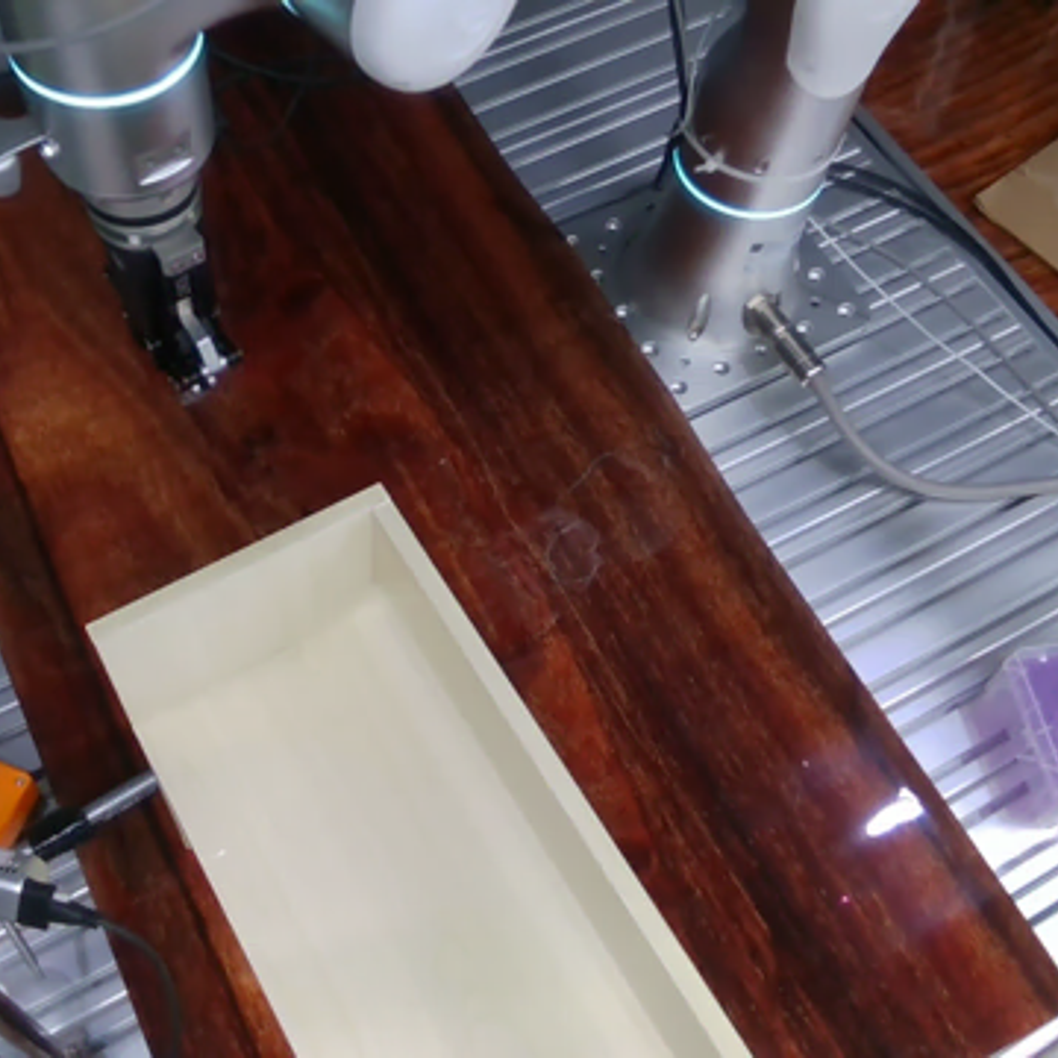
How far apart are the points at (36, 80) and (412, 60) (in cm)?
19.5
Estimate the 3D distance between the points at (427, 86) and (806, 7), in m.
0.360
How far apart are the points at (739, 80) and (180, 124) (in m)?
0.464
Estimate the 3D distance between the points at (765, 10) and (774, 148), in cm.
11.8
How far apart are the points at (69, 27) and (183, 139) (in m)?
0.100
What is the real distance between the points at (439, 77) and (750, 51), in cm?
39.8
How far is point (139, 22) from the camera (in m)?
0.651
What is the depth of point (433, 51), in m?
0.640
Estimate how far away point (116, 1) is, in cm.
63.5
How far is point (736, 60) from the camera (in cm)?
98.1
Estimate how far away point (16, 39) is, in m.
0.666
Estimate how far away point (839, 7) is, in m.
0.883
